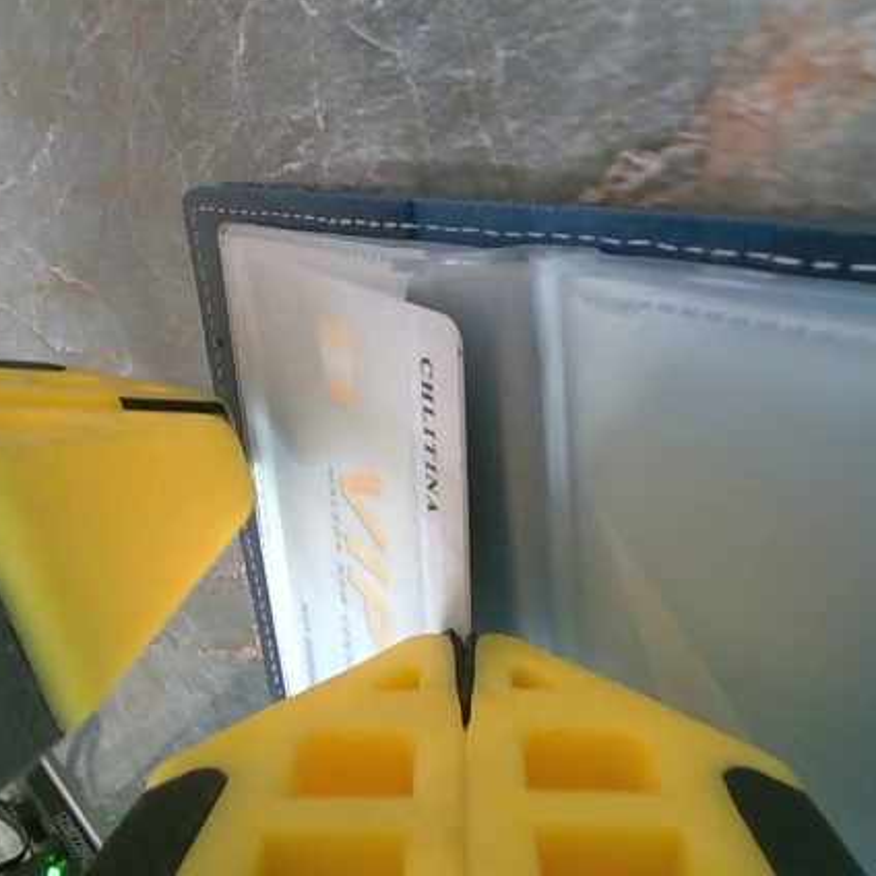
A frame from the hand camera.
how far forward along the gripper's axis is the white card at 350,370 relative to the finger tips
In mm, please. 30 millimeters
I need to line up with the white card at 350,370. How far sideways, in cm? left: 1.7 centimeters
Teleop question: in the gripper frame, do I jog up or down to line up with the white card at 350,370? up
